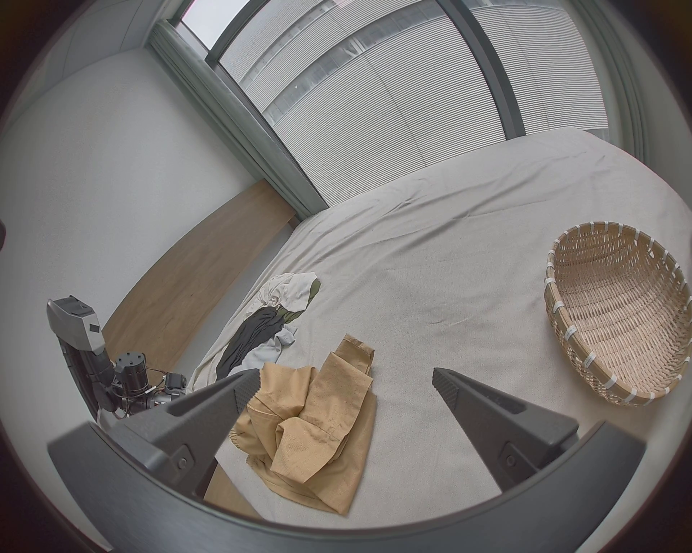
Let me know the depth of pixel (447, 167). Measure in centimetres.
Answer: 76.1 centimeters.
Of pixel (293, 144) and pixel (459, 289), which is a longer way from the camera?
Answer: Pixel (293, 144).
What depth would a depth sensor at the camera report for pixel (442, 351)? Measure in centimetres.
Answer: 26.4 centimeters.
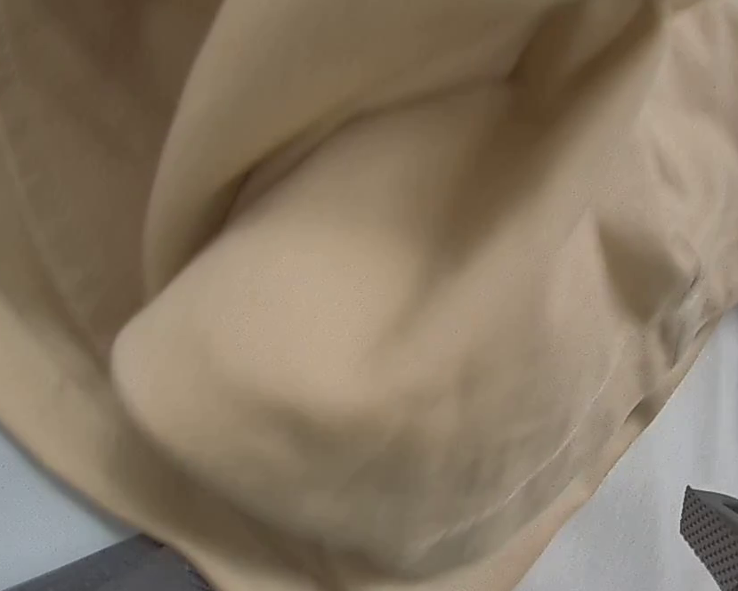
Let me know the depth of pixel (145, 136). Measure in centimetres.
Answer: 8.0 centimeters.
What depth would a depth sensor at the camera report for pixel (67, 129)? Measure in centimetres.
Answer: 7.6 centimeters.
